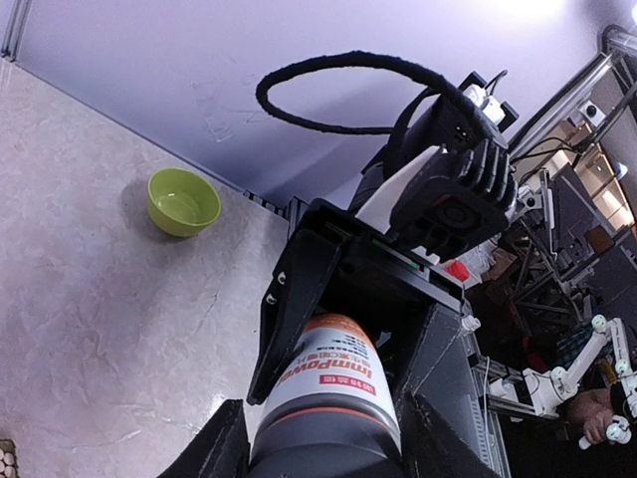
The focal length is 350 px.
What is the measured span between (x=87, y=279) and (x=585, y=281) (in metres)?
3.753

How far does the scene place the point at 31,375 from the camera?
23.9 cm

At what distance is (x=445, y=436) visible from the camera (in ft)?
0.223

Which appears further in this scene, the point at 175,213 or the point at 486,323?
the point at 486,323

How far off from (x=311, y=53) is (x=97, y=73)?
426mm

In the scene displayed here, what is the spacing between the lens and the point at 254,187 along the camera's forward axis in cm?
72.8

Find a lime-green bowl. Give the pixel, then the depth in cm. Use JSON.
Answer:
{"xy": [182, 199], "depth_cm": 50.4}

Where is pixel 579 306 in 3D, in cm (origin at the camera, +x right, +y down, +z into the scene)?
(241.2, 61.5, 260.6)

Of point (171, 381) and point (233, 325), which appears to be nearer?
point (171, 381)

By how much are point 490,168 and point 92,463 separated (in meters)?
0.370

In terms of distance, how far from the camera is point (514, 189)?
10.8cm

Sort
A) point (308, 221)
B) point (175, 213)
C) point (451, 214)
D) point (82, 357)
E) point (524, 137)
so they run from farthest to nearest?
point (524, 137) → point (175, 213) → point (82, 357) → point (308, 221) → point (451, 214)

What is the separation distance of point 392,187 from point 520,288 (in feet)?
12.768

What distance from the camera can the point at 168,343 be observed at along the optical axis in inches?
14.50

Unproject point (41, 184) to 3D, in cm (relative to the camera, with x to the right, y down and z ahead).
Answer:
(-37.4, -7.4, 36.6)

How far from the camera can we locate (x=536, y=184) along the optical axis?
0.750 m

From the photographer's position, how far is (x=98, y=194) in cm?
42.5

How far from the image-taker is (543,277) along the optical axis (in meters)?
3.197
